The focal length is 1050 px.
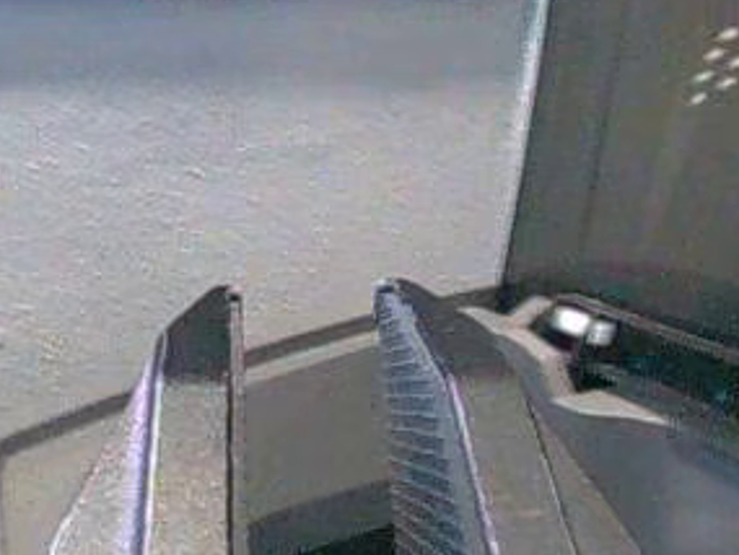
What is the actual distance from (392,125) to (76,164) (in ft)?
0.718

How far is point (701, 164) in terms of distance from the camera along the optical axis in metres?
0.450

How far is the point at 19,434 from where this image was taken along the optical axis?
0.390m

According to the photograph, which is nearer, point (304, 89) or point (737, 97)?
point (737, 97)

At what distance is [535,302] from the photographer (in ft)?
1.651

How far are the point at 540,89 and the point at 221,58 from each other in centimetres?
19.8

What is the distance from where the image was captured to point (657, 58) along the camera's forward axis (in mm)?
461

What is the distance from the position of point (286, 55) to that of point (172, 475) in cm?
57.4

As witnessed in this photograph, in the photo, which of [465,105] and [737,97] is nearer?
[737,97]

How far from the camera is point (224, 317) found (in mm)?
97

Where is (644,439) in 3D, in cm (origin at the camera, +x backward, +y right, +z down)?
(-44.5, 10.6, 6.3)

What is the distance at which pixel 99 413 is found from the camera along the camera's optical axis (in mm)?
413

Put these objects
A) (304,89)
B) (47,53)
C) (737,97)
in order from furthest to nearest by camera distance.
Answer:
(304,89)
(47,53)
(737,97)

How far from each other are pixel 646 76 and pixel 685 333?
10.9 centimetres

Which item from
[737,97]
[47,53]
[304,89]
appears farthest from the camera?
[304,89]

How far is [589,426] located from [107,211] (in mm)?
280

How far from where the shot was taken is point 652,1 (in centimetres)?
46.2

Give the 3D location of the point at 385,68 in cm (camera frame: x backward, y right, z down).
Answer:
(-67.6, 0.9, -13.4)

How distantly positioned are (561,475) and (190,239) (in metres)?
0.542

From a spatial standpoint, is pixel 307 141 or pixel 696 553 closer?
pixel 696 553

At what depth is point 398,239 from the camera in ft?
2.309

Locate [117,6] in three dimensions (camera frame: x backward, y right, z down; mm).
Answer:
(-557, -138, -149)

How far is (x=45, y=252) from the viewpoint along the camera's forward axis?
1.827 feet
